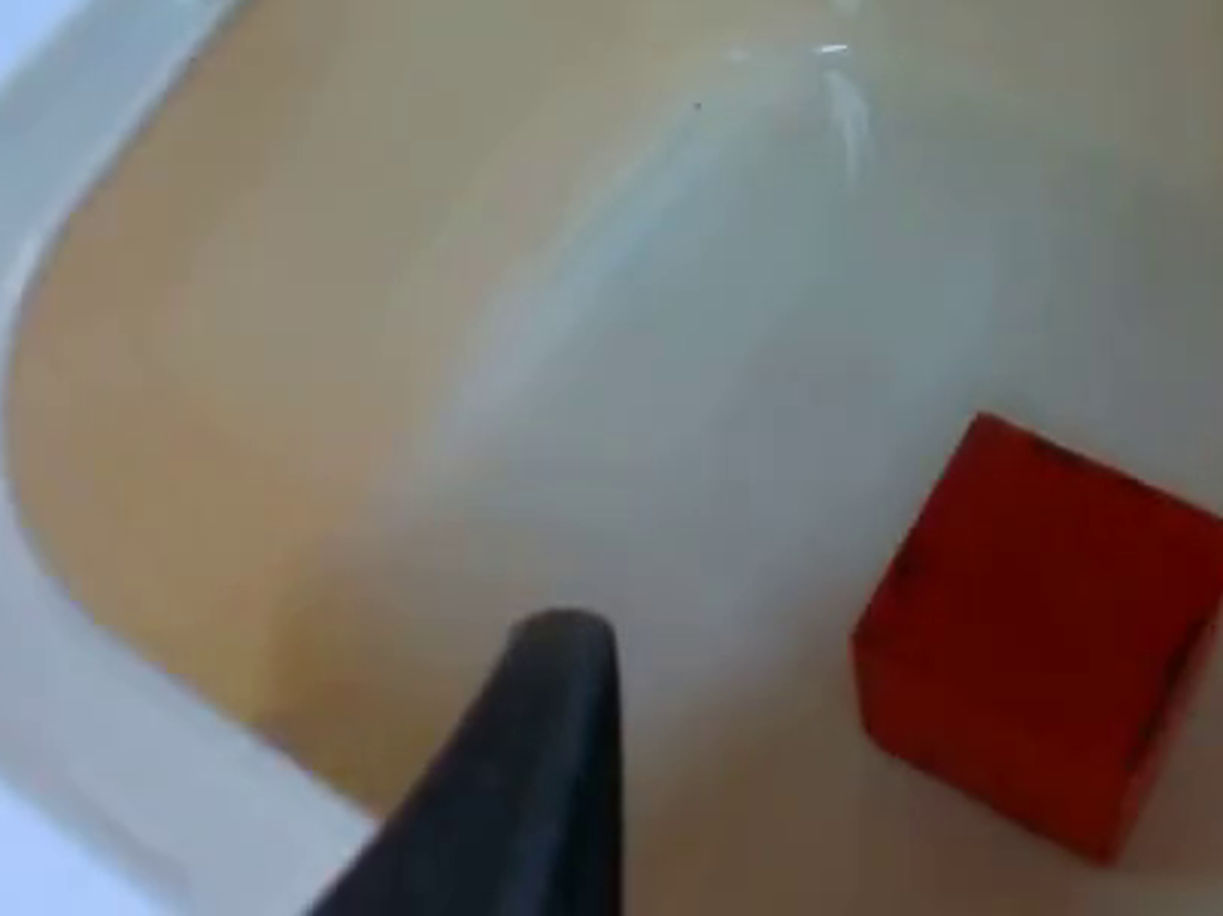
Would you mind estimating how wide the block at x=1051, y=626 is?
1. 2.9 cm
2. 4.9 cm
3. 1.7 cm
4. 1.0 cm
2
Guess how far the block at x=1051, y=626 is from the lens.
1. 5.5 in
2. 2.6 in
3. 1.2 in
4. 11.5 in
4
